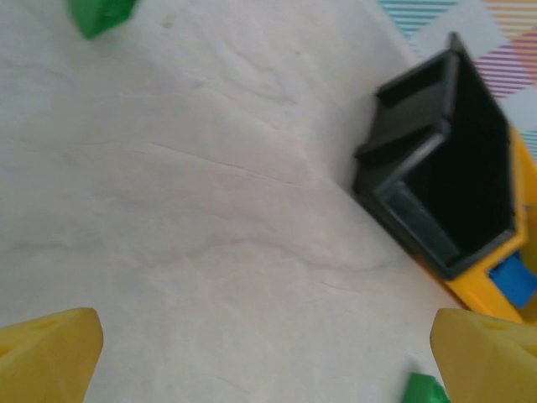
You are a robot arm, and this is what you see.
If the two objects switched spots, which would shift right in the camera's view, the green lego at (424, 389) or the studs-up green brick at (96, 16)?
The studs-up green brick
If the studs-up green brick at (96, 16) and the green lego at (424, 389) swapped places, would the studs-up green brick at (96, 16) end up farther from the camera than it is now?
Yes
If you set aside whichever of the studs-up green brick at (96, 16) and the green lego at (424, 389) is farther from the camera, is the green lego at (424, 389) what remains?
No
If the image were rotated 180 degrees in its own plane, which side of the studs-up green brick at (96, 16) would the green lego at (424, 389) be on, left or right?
Left
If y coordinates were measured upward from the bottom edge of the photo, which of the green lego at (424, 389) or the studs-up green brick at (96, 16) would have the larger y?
The studs-up green brick
